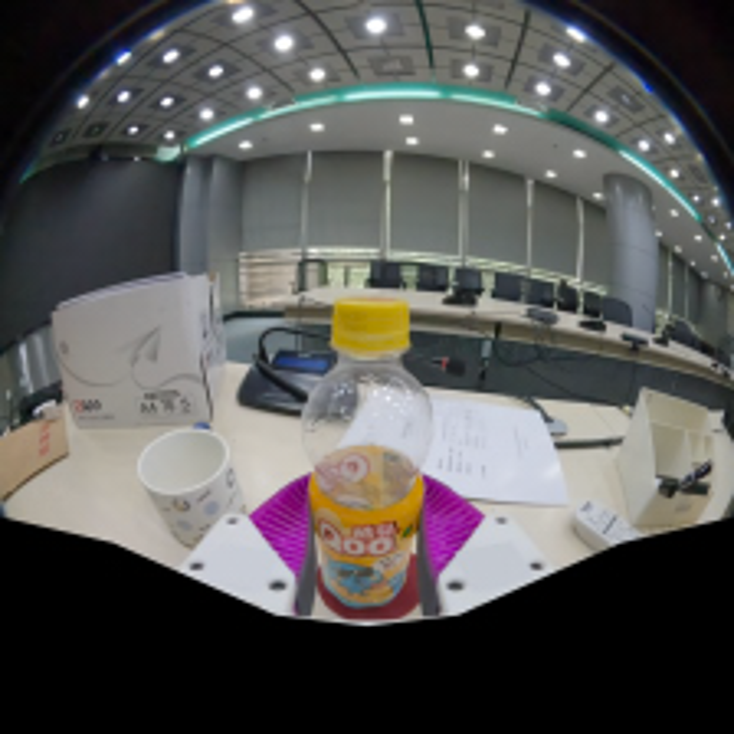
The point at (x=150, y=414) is 2.5 centimeters above the table.
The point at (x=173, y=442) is 7.2 centimeters above the table.
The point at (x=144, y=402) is 4.6 centimeters above the table.
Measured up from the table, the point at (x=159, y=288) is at 21.3 centimeters.
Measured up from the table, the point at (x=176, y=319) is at 16.6 centimeters.
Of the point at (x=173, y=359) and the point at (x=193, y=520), the point at (x=193, y=520) is lower.
